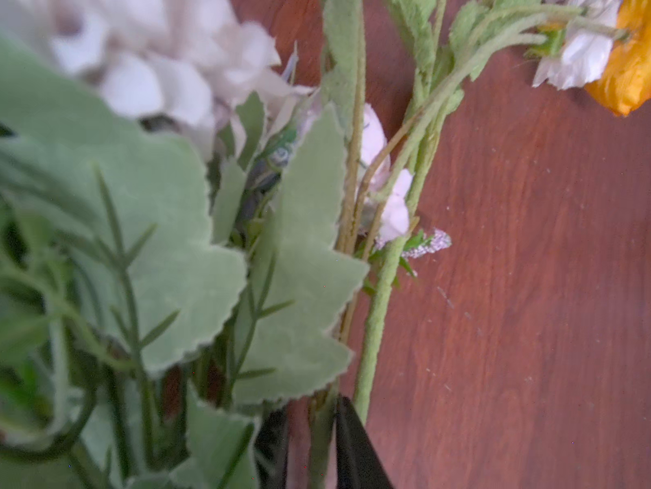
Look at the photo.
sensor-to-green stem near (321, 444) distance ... 3.7 inches
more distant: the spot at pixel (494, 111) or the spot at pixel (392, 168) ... the spot at pixel (494, 111)
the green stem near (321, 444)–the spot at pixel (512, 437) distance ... 4.3 inches
